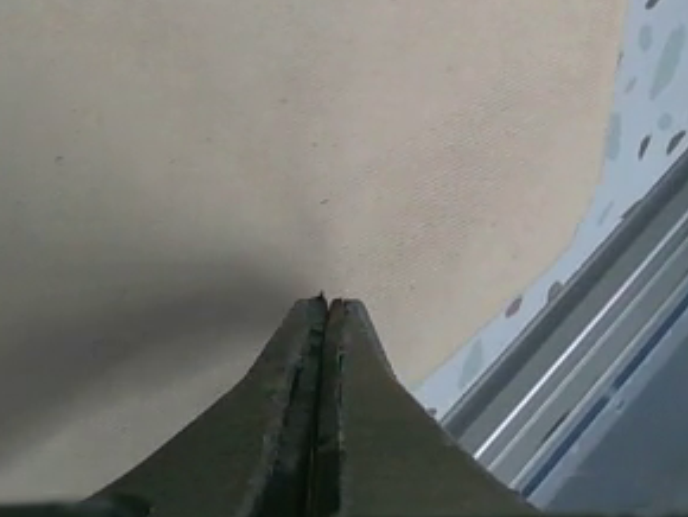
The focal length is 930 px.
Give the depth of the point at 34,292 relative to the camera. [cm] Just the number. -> 14.0
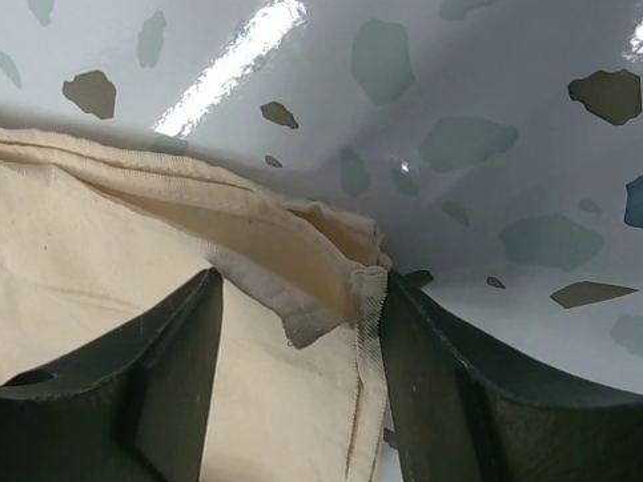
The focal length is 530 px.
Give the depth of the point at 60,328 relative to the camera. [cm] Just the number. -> 22.3
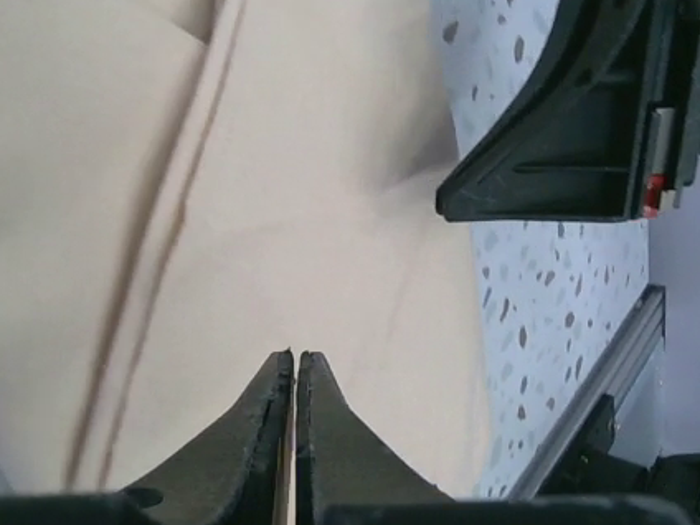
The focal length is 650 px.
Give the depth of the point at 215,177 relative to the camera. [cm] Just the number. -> 26.6
